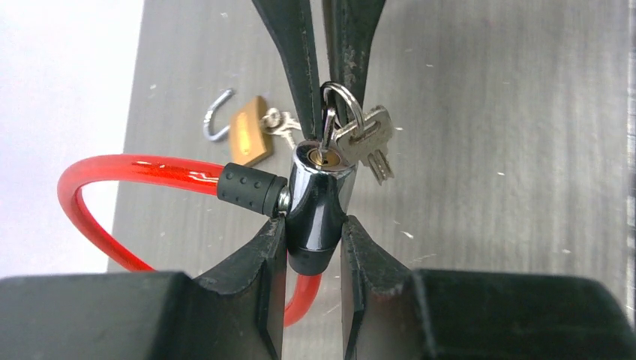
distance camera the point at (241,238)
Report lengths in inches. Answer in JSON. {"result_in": 13.6}
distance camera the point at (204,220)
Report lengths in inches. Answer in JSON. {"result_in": 15.6}
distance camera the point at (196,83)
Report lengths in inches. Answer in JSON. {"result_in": 17.9}
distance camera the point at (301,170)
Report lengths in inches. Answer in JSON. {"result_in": 4.5}
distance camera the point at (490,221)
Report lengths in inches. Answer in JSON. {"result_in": 7.7}
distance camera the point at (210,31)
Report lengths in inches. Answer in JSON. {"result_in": 17.6}
